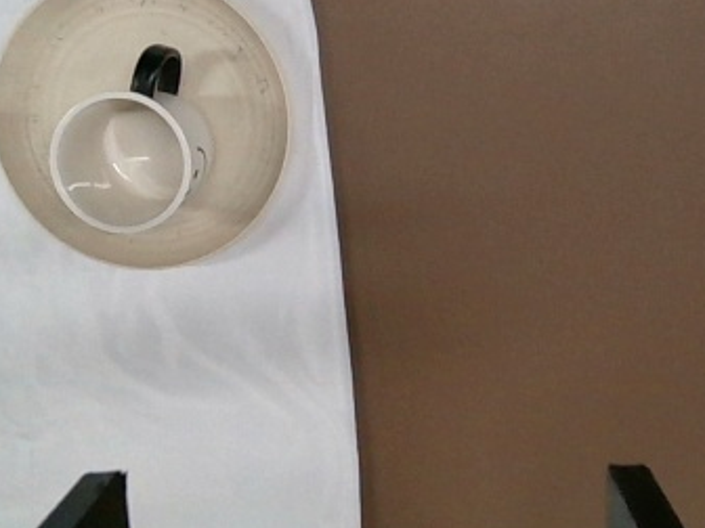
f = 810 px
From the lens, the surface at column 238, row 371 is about 68 cm away.
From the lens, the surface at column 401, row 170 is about 63 cm away.
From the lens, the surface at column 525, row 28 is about 60 cm away.
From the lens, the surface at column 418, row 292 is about 65 cm away.
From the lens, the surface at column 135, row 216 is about 62 cm away.
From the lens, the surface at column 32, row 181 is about 64 cm away.
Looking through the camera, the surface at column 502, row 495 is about 69 cm away.
